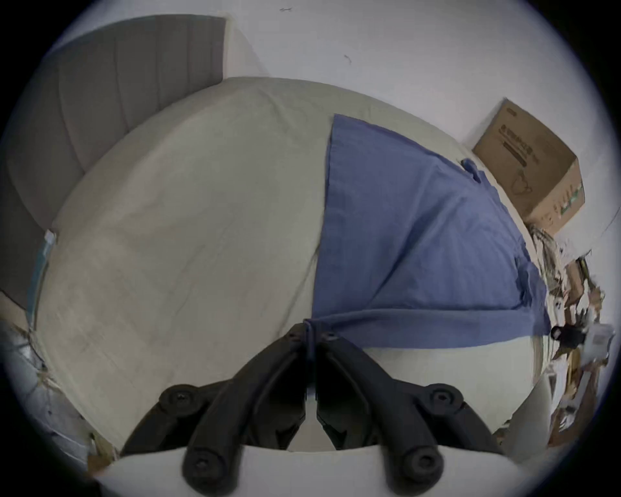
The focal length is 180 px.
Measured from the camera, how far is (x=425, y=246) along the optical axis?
0.617ft

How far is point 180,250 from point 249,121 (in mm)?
282

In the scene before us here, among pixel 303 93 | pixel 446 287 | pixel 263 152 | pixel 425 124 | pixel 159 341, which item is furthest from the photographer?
pixel 425 124

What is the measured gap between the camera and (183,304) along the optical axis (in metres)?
0.112

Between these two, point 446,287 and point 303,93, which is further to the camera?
point 303,93

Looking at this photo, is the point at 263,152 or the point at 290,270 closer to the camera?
the point at 290,270

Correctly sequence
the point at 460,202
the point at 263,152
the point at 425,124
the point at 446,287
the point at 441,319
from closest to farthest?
1. the point at 441,319
2. the point at 446,287
3. the point at 263,152
4. the point at 460,202
5. the point at 425,124

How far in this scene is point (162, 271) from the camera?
0.120 meters

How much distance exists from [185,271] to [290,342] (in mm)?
103

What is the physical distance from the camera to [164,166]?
184 mm

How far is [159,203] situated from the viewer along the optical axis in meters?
0.152

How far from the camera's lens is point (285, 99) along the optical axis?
38.6 cm

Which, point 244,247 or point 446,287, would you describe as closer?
point 244,247

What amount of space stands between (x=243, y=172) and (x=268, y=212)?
0.238ft

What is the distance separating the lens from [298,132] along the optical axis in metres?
0.274

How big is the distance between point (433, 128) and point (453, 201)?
75.0 cm

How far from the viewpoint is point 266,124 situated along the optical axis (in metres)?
0.277

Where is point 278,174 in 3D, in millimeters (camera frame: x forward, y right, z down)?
(203, -37, -88)

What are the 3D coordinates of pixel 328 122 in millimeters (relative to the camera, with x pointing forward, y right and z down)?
(326, 36, -267)

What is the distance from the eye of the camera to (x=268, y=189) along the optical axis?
0.611 ft

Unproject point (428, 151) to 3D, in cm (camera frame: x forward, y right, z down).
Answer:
(36.5, 30.0, -25.1)

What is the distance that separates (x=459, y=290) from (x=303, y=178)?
23.0 centimetres

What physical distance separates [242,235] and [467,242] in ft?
1.015
